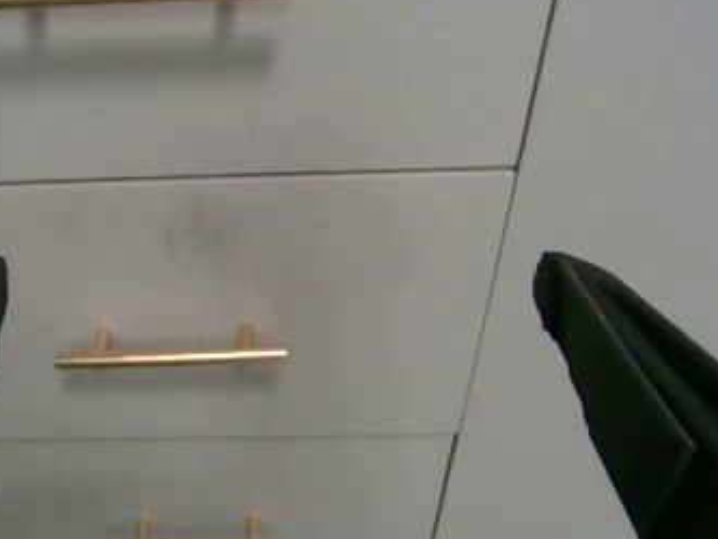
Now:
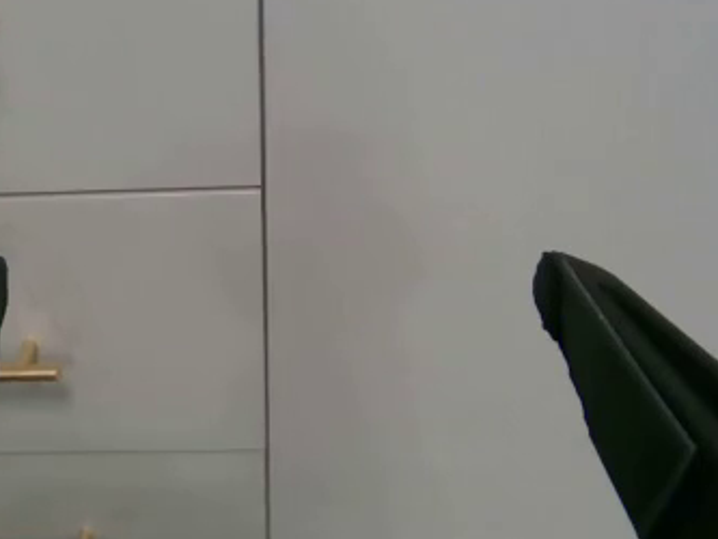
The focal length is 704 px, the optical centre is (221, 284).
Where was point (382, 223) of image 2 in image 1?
[625, 200]
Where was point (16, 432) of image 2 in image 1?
[206, 416]
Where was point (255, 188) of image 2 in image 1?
[509, 169]
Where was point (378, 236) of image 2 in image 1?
[618, 213]
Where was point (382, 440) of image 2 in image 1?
[568, 422]
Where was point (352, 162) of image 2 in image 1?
[612, 139]
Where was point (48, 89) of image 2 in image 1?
[327, 66]
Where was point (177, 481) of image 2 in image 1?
[352, 467]
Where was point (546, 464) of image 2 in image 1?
out of view
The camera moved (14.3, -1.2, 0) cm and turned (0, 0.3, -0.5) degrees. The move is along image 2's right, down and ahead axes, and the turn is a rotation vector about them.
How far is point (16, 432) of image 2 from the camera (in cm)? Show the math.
Same point in image 1: (206, 416)
Lens distortion: small
With the camera's turn undone = (206, 416) rotated by (0, -0.3, 0.5) degrees = (201, 416)
Shift in x = 201 - 16 = 185 px
Pixels from centre = 201 - 221 = -20 px
Depth = (focal length * move right - pixels from centre * move ahead) / shift = (704 * 14.3 - (-20) * 0) / 185 = (10067.2 - 0) / 185 = 10067.2 / 185 = 54.4 cm
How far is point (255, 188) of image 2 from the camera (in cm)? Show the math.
Same point in image 1: (509, 169)
Lens distortion: small
With the camera's turn undone = (509, 169) rotated by (0, -0.3, 0.5) degrees = (506, 172)
Shift in x = 506 - 255 = 251 px
Pixels from centre = 506 - 221 = 285 px
Depth = (focal length * move right - pixels from centre * move ahead) / shift = (704 * 14.3 - 285 * 0) / 251 = (10067.2 - 0) / 251 = 10067.2 / 251 = 40.1 cm
